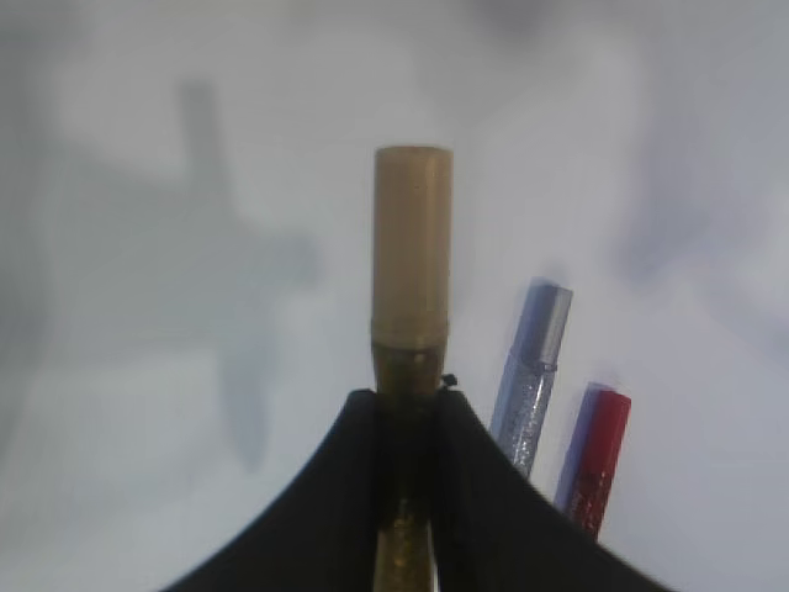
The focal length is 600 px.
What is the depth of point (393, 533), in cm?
10.8
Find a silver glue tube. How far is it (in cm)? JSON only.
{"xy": [530, 370], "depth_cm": 24.4}
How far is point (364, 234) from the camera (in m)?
0.231
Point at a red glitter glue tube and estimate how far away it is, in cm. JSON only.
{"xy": [612, 407], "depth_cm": 24.2}
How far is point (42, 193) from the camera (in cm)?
21.3
